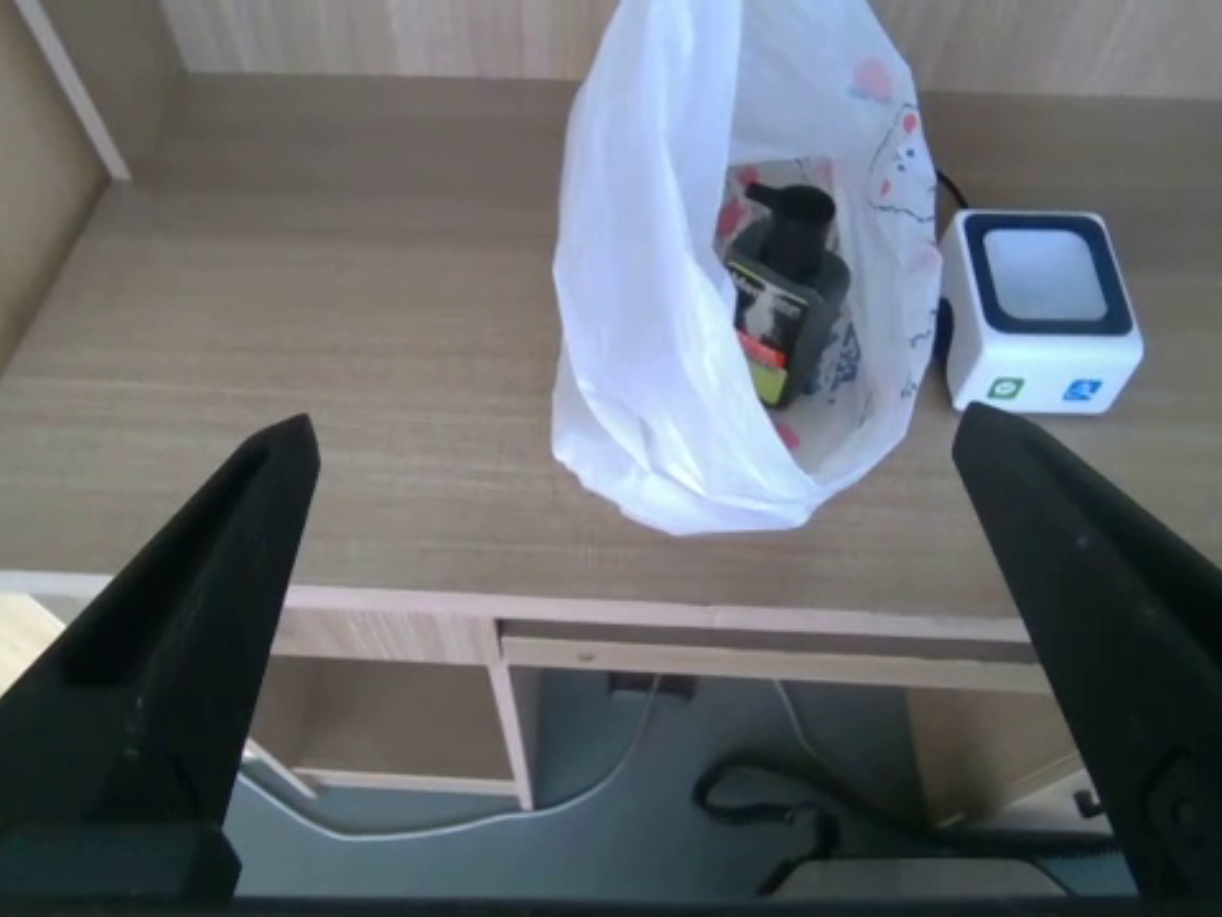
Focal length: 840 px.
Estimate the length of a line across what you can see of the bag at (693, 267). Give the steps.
Real size ≈ 21.0 cm
Opposite edges: (553, 267), (938, 267)
Size in pixels = 938 - 553 = 385 px
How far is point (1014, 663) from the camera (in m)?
0.520
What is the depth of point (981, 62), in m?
0.651
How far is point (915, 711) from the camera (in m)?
1.057
